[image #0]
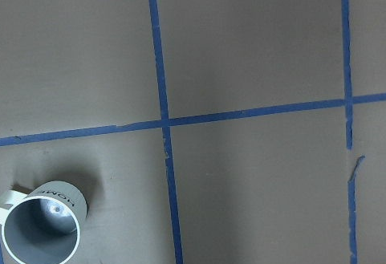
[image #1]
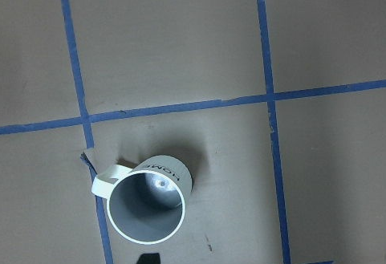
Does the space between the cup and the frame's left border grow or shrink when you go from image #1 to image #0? Shrink.
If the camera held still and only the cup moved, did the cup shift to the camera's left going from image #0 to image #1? No.
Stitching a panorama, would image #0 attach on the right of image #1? Yes.
